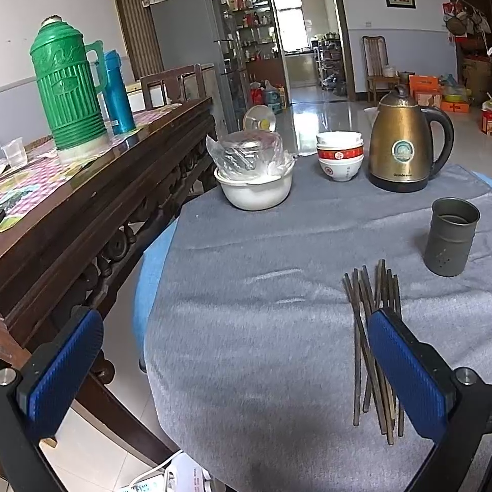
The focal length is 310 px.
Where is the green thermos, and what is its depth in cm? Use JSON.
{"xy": [66, 95], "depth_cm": 54.7}
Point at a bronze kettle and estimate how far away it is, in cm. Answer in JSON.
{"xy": [405, 143], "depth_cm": 58.6}
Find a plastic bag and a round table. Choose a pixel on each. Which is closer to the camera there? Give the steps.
Plastic bag: pixel (248, 156), depth ~ 62.1 cm
Round table: pixel (260, 329), depth ~ 40.4 cm
Compare the depths: 40.4 < 62.1
Closer: round table
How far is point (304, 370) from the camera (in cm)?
33.6
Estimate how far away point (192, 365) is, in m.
0.369
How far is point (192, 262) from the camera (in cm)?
56.3
